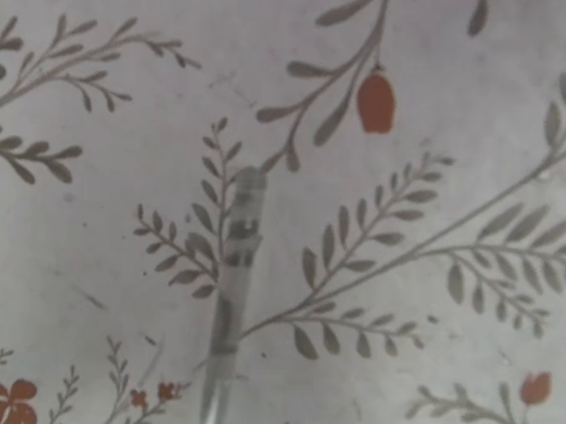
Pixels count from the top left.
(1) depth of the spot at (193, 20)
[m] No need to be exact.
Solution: Approximately 0.11 m.
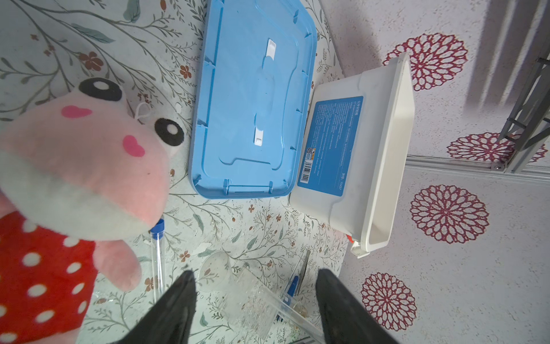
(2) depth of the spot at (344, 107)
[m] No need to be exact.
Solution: Approximately 0.38 m.
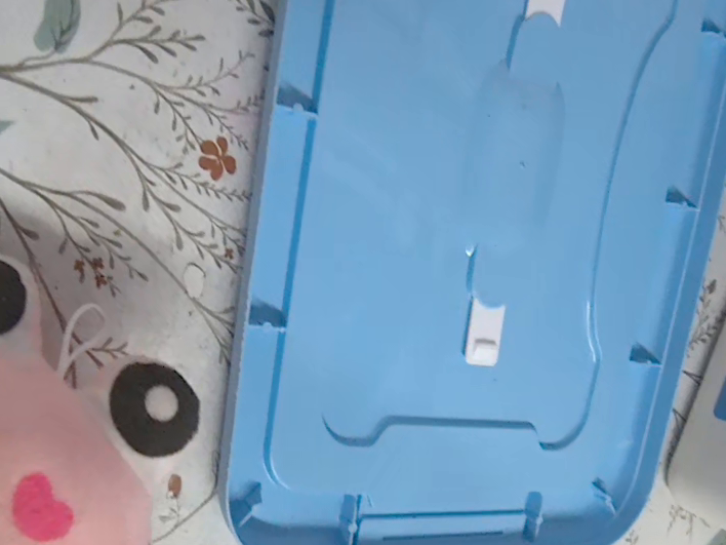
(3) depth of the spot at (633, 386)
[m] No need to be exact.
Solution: Approximately 0.38 m.
